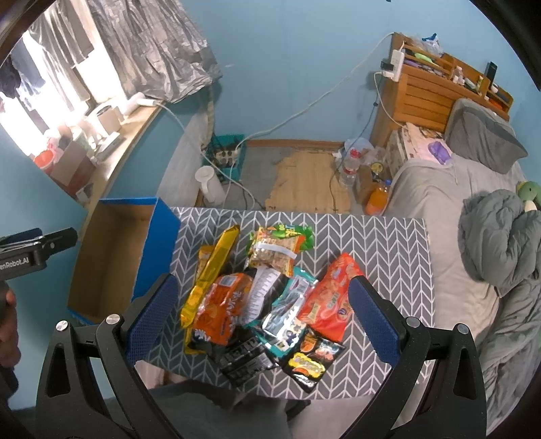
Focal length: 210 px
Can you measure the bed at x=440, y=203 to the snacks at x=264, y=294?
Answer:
approximately 85.3 centimetres
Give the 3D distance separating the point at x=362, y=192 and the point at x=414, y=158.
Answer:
approximately 38.6 centimetres
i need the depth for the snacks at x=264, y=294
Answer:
approximately 35.0 centimetres
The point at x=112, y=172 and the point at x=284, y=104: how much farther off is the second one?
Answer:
approximately 61.6 centimetres
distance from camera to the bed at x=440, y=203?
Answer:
approximately 66.0 centimetres
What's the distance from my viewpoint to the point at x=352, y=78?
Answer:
approximately 94.3 centimetres
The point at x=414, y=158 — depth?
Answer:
approximately 80.6 centimetres
